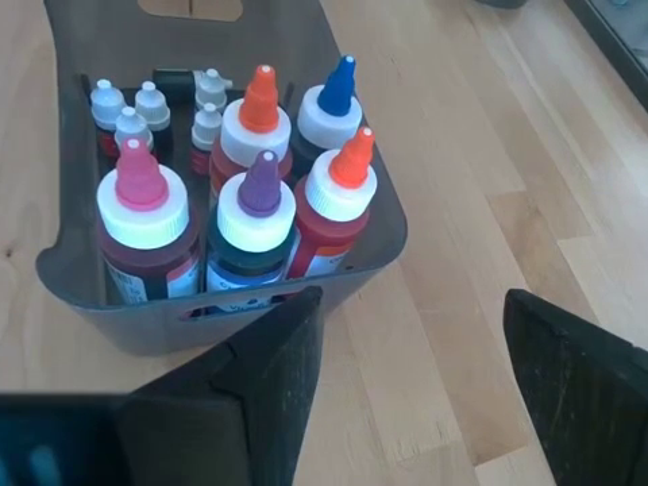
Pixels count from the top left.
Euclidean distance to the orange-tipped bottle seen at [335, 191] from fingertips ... 2.6 in
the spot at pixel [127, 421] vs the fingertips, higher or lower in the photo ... lower
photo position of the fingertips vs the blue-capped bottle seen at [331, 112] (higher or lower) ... lower
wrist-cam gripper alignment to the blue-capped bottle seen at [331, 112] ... left: 1.1 in, then up: 1.7 in
